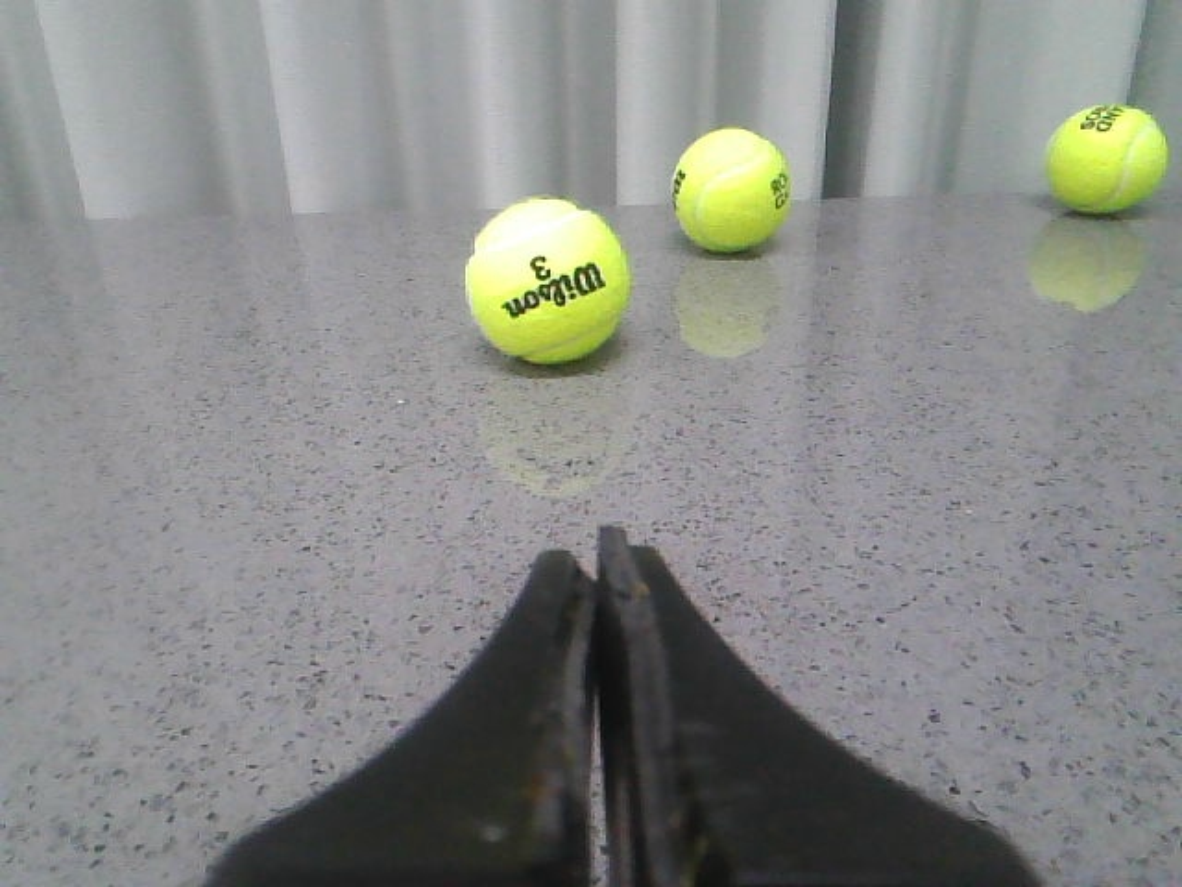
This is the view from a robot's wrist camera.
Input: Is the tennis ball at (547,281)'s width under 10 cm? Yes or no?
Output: yes
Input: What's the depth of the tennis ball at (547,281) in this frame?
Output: 34.7 cm
